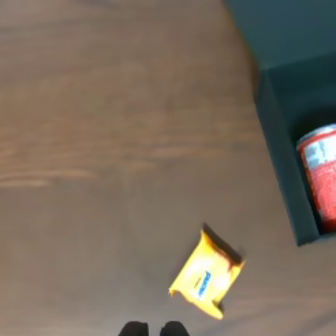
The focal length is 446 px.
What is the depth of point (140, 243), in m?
0.514
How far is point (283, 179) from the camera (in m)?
0.487
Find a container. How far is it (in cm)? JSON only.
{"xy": [327, 1], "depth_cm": 48.5}
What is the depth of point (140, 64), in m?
0.569
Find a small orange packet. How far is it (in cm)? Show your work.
Position in the image: (205, 270)
Edge pixels: (187, 258), (233, 283)
Size in the image = √((233 - 187)² + (283 - 258)²) = 52 px
Real size ≈ 5.4 cm
Distance = focal length · real size / size in the image = 446 · 5.4 / 52 = 46.3 cm
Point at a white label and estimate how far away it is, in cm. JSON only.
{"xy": [335, 146], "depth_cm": 43.8}
